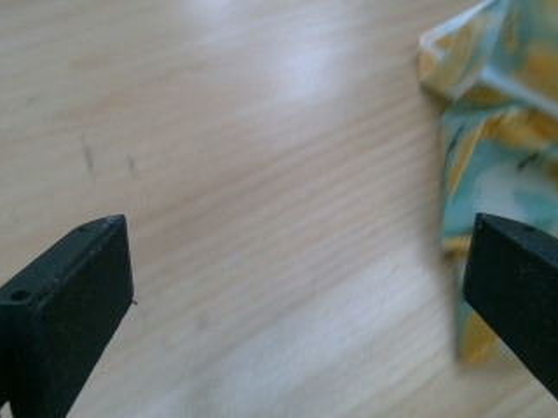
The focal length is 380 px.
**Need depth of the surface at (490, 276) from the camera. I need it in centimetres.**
9.0 cm

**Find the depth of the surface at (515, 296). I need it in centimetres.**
8.3 cm

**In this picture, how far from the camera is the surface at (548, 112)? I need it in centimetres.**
19.0 cm

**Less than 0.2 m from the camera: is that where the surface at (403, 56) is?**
nope

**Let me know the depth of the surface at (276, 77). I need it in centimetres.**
25.2 cm

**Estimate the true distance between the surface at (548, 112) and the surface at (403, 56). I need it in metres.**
0.105 m

